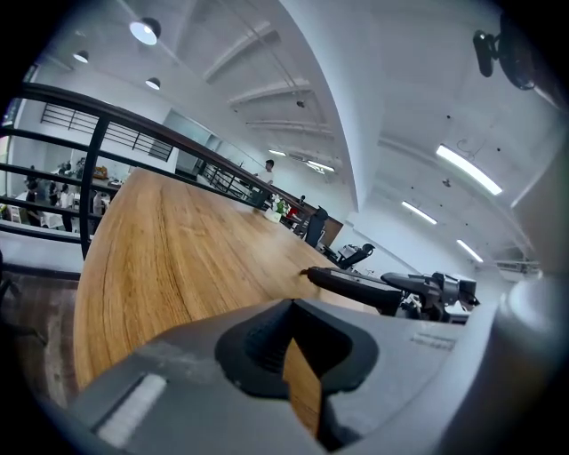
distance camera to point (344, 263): 2.09 meters
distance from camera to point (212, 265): 0.25 meters
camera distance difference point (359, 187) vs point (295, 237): 2.22 meters
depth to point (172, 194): 0.41 meters
